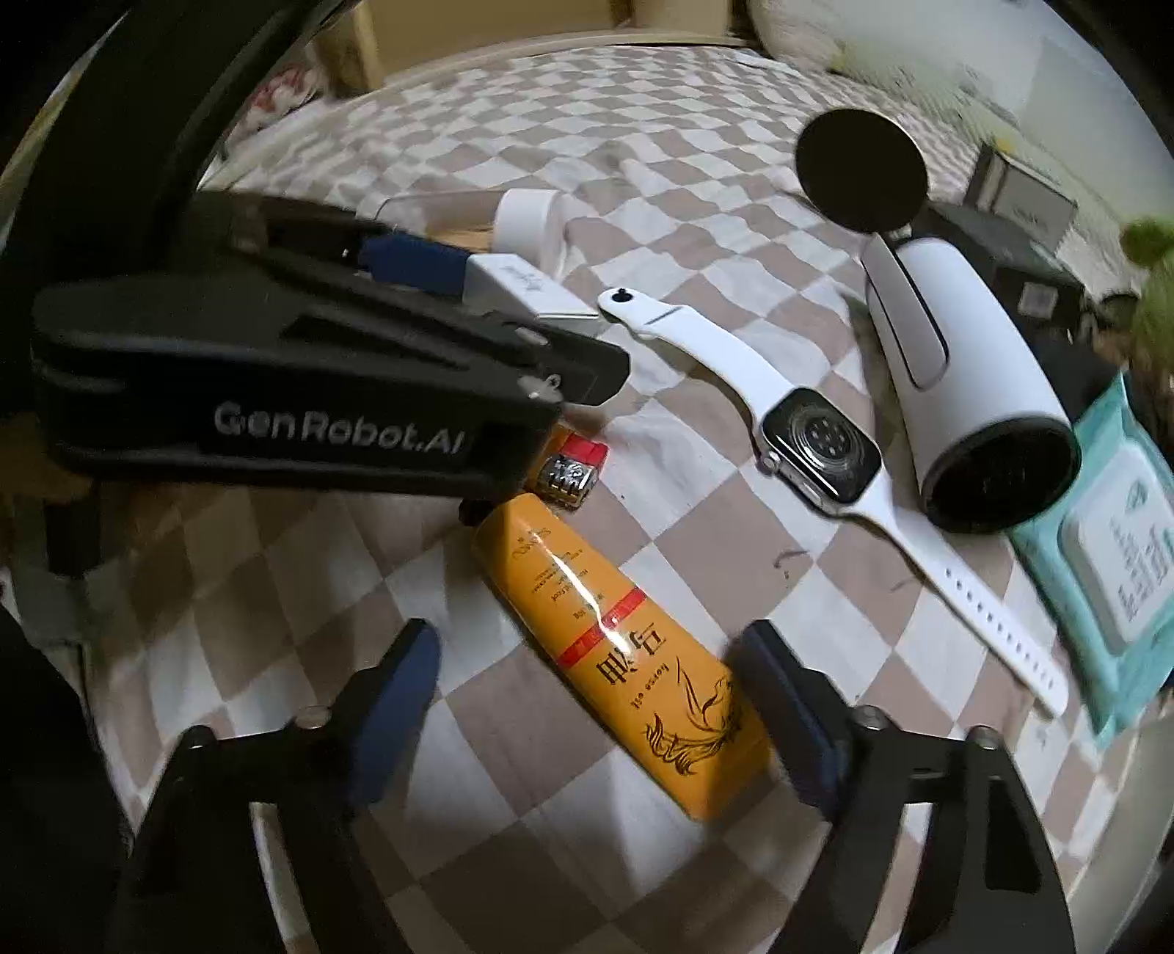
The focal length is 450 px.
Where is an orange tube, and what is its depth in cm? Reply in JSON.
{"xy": [674, 707], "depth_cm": 10.5}
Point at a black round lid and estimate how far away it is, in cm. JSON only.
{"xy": [858, 166], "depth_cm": 19.5}
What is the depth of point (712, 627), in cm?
12.2
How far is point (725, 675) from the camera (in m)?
0.110
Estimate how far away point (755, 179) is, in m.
0.254
